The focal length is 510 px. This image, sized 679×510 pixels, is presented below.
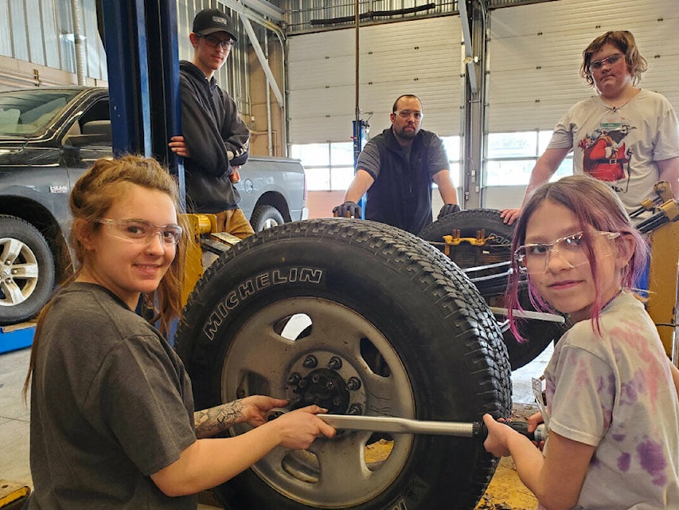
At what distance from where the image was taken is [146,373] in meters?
0.94

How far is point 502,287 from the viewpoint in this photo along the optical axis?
2.02 meters

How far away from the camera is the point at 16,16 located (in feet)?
25.8

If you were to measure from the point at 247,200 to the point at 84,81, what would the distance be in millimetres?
5041

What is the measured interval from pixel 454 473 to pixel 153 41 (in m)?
2.12

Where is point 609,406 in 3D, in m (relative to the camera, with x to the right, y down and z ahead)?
(0.47, 0.26, 0.86)

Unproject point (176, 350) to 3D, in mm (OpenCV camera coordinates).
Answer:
(-502, 293, 1583)

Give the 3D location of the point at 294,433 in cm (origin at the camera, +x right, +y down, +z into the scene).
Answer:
(-11, 42, 119)

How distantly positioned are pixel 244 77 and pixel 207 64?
1114 centimetres

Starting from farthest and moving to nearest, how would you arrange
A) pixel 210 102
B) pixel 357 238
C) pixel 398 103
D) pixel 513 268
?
pixel 398 103
pixel 210 102
pixel 357 238
pixel 513 268

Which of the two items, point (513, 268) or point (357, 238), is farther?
point (357, 238)

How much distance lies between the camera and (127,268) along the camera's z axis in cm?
106

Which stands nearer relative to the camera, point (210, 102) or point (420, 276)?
point (420, 276)

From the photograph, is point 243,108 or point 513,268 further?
point 243,108

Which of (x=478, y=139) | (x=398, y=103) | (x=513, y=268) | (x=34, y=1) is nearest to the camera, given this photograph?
(x=513, y=268)

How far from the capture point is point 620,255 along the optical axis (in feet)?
3.13

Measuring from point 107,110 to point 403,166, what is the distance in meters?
2.81

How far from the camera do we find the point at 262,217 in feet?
20.6

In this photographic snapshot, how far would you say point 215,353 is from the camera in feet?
5.05

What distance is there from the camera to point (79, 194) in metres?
1.09

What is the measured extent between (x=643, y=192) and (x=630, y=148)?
220mm

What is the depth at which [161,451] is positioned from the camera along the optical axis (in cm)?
93

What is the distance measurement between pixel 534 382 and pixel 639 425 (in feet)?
0.92
